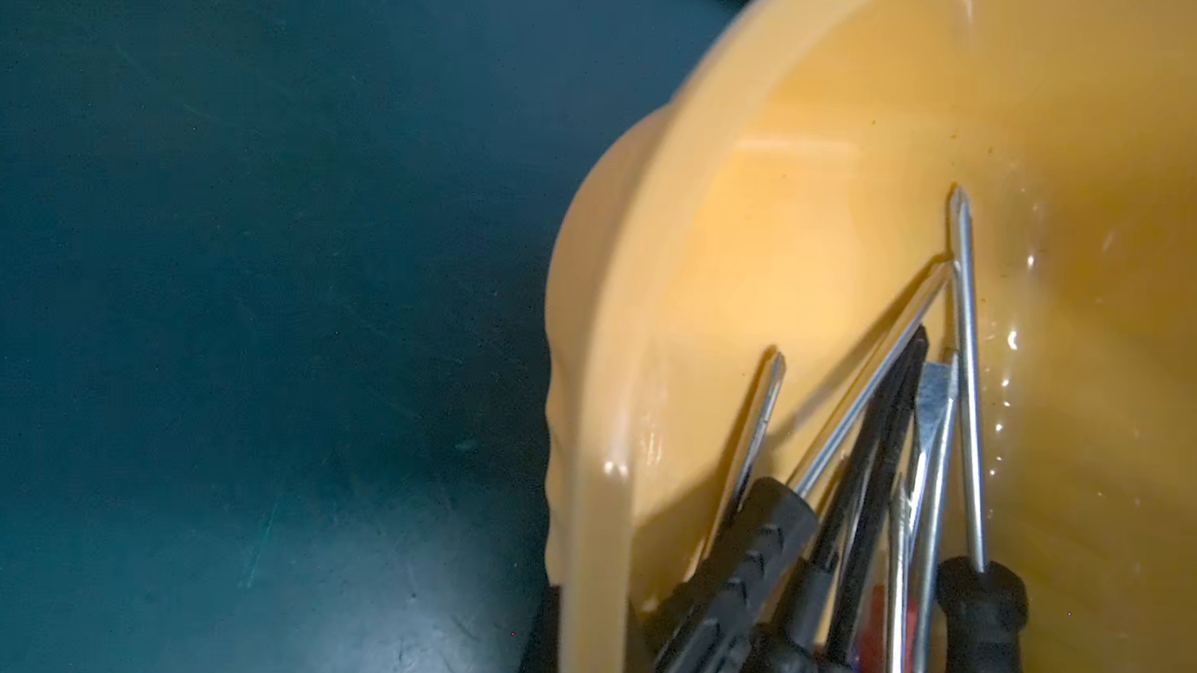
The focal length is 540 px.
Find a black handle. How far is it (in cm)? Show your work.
Pixel: (983, 601)
Edges: (947, 644), (1019, 640)
Span in the image = √((1019 − 947)² + (644 − 640)²) = 72 px
Actual span ≈ 1.7 cm
Distance = focal length × actual span ÷ span in the image = 540 × 1.7 ÷ 72 = 12.8 cm
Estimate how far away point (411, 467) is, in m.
0.140
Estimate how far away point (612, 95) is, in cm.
16.5
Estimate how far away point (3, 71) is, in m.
0.121
